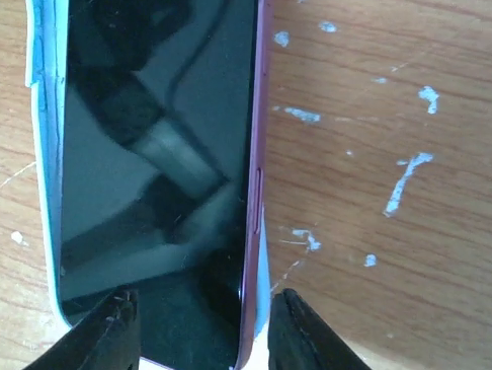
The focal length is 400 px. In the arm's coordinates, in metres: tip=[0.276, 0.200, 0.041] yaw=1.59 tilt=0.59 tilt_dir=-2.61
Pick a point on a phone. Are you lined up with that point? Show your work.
Phone: at (171, 6)
Spot straight below the gripper: (226, 284)
Offset right in the image ≈ -0.015 m
Offset up in the image ≈ 0.081 m
Image right, in the arm's axes = (cos(yaw), sin(yaw)) = (cos(1.59), sin(1.59)) = (-0.019, 1.000)
Image up, in the arm's axes = (-sin(yaw), cos(yaw)) = (-1.000, -0.019)
Move = offset right × image right + offset up × image up = -0.015 × (-0.019, 1.000) + 0.081 × (-1.000, -0.019) = (-0.081, -0.017) m
New position = tip + move = (0.276, 0.200) + (-0.081, -0.017) = (0.195, 0.183) m
Distance to move = √((-0.081)² + (-0.017)²) = 0.083 m
Lined up (within 0.02 m)? 0.083 ≥ 0.02, so no
